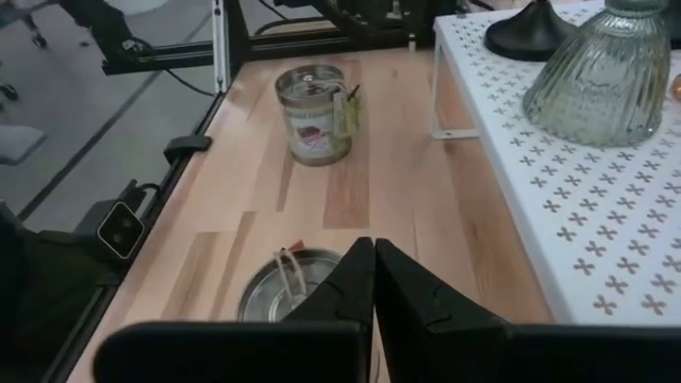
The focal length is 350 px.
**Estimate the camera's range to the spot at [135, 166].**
195.5 centimetres.

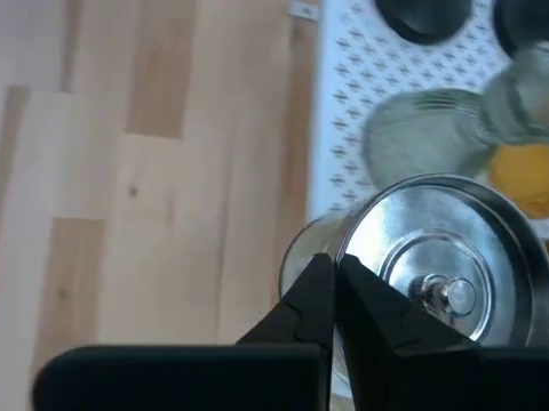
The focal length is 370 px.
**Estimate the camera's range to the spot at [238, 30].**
34.7 centimetres.

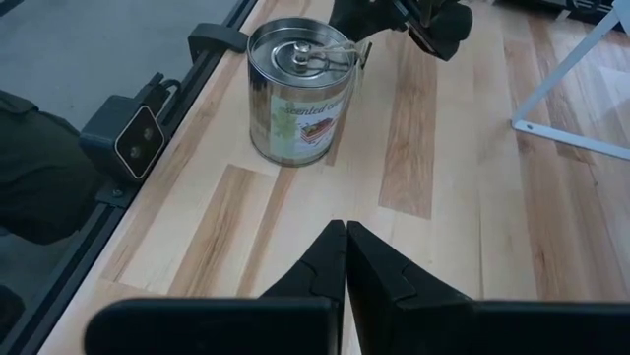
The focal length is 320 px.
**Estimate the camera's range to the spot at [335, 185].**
27.1 centimetres.

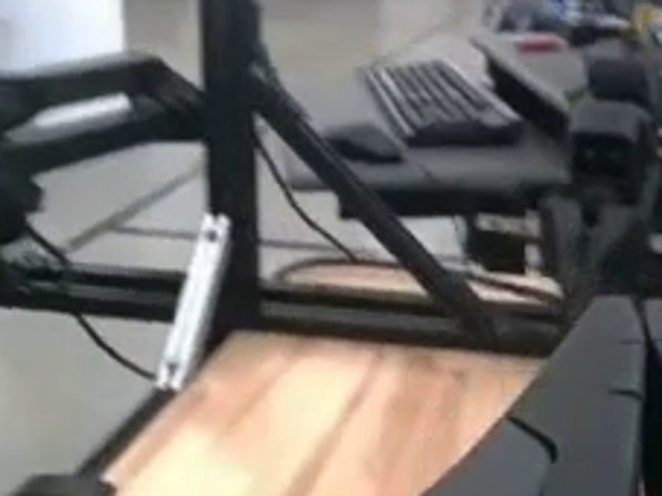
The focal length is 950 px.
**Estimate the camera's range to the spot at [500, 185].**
111.0 centimetres.

